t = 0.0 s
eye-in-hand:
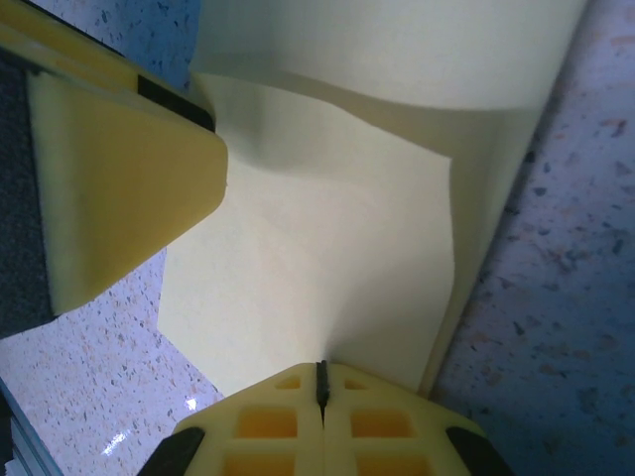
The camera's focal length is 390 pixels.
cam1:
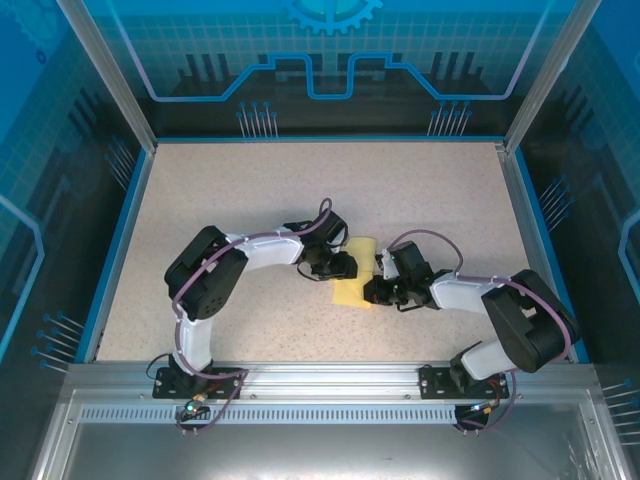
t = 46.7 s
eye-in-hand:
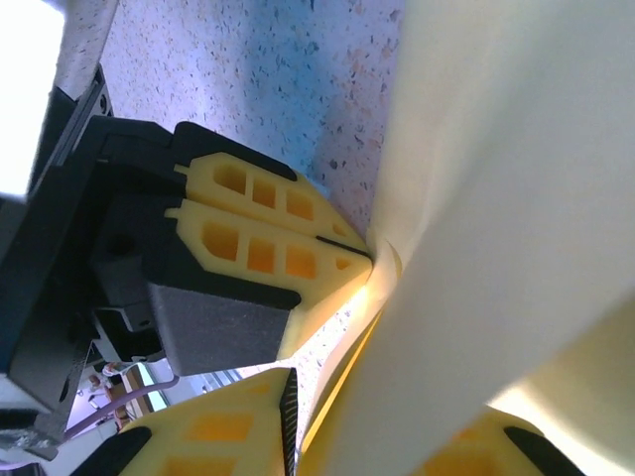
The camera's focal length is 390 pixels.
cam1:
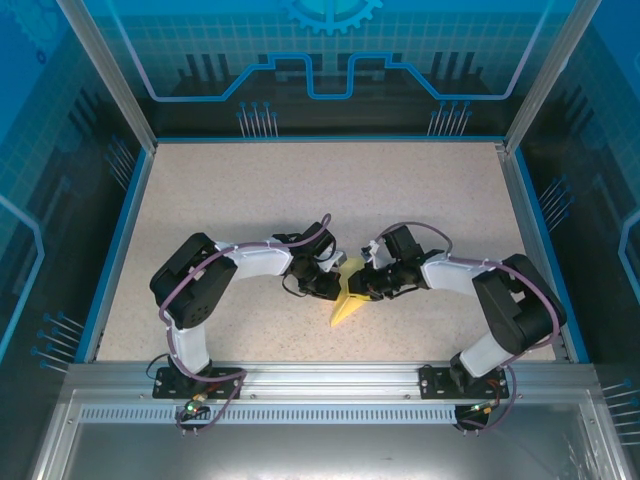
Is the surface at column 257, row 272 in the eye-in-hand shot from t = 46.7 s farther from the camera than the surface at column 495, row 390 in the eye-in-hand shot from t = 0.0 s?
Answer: yes
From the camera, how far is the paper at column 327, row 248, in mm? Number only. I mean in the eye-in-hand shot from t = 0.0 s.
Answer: 88
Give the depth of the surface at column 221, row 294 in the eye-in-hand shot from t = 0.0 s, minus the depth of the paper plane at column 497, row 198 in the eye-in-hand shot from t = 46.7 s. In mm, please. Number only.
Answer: 33
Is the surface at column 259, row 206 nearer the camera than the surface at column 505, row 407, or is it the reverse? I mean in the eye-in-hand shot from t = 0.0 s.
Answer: surface at column 505, row 407
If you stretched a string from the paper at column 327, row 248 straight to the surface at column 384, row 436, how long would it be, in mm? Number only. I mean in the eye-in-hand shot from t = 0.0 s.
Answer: 40
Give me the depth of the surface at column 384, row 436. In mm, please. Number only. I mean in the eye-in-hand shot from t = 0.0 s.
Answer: 70
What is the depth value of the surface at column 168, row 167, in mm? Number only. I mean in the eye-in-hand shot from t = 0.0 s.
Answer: 68
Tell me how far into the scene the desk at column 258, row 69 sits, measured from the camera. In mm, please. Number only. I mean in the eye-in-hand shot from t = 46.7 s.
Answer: 149
